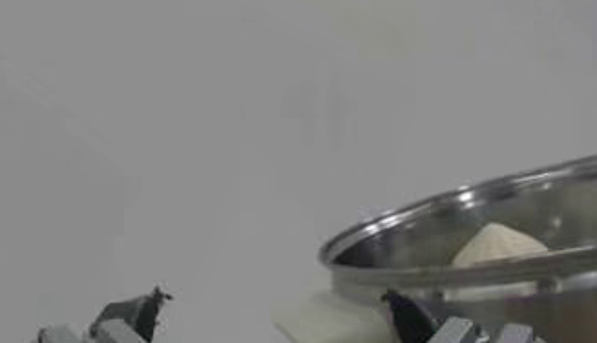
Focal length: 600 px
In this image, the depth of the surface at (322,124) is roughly 710 millimeters.
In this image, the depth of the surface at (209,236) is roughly 698 millimeters.
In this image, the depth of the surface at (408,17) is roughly 716 millimeters.
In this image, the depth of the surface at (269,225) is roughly 709 millimeters.
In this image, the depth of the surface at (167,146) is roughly 682 millimeters.
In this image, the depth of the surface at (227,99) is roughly 690 millimeters.
